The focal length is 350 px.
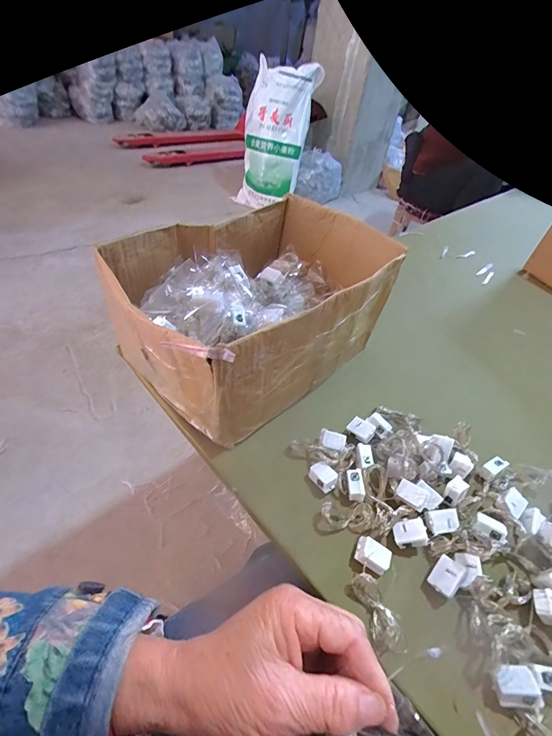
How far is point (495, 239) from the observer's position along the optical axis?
2.412 ft

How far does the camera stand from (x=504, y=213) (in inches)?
33.18

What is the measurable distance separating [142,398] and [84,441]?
182 millimetres

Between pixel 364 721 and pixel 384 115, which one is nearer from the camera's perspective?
pixel 364 721

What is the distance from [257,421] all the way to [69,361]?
2.982ft

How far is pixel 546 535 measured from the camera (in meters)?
0.288

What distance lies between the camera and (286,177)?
5.055ft

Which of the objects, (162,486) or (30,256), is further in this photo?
(30,256)

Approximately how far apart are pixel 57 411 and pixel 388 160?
1.922 metres

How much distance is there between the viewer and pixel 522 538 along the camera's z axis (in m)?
0.296

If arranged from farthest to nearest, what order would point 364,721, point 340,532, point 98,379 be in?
point 98,379
point 340,532
point 364,721

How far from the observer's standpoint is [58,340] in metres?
1.139

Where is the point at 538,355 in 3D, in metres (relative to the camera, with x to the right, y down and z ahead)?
(0.365, -0.017, 0.482)

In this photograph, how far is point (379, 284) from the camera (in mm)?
356

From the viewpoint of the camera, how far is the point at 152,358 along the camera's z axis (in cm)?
30.1

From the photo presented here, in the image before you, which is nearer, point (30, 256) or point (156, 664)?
point (156, 664)

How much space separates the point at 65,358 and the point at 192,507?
0.616 metres

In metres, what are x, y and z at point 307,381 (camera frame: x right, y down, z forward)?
(0.033, 0.015, 0.372)

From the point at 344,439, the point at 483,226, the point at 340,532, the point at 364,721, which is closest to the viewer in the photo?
the point at 364,721

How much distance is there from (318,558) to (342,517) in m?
0.040

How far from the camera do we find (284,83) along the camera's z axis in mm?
1308

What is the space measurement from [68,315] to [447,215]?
1233mm

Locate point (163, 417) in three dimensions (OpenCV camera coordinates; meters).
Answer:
(-0.316, 0.139, 0.977)
